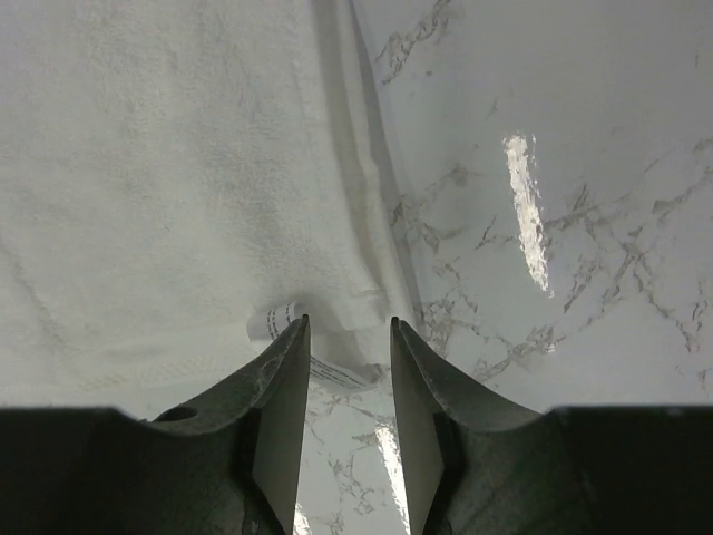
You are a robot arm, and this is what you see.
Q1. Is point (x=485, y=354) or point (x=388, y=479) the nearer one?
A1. Point (x=485, y=354) is closer.

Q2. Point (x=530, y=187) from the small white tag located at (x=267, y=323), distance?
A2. It's about 12.6 centimetres.

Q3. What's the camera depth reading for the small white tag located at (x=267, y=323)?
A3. Maybe 19.8 centimetres.

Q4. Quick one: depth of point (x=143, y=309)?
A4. Somewhere near 23.2 centimetres.

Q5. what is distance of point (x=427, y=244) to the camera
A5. About 19.2 centimetres.

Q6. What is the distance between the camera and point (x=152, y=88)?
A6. Close to 19.0 centimetres.

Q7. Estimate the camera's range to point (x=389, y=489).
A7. Maybe 24.7 centimetres.

